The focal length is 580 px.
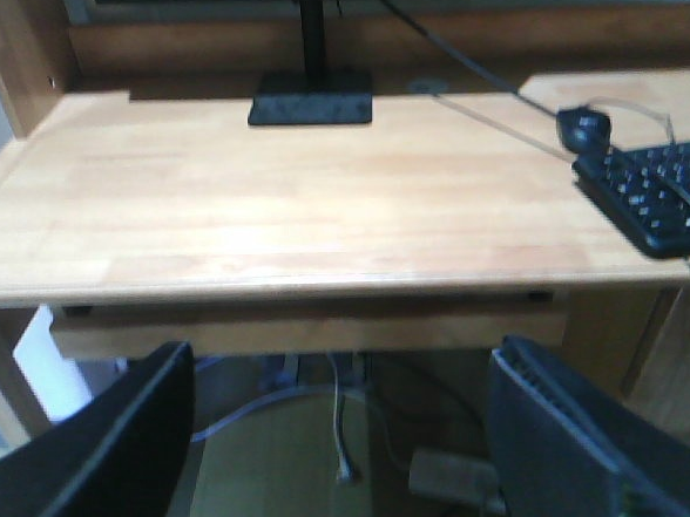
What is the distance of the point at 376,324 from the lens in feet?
1.94

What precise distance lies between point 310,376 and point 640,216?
96.0cm

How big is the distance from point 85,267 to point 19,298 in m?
0.06

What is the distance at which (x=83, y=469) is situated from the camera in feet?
0.23

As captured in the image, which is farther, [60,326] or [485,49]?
[485,49]

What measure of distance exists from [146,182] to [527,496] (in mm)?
657

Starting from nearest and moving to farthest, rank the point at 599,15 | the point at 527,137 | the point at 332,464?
1. the point at 527,137
2. the point at 599,15
3. the point at 332,464

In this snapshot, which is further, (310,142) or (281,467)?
(281,467)

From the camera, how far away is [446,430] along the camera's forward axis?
1.27 metres

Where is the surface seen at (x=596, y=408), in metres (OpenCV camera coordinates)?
(0.037, 0.022, 0.087)

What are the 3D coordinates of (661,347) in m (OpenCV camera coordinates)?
(0.338, 0.095, 0.629)

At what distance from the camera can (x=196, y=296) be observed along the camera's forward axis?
1.812 ft

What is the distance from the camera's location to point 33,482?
0.225ft

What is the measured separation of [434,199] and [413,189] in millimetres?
31

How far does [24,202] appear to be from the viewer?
66.0 cm

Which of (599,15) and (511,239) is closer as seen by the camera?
(511,239)

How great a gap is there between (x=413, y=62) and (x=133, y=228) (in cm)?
54.3

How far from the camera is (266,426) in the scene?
129.2cm

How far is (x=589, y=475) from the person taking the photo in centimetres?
7.7

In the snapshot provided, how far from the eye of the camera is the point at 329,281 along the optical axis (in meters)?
0.55

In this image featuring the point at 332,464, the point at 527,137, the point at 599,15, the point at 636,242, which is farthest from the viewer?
the point at 332,464

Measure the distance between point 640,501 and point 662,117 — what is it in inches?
32.54

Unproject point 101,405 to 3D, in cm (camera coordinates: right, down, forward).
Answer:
(-3.6, 2.2, 8.7)
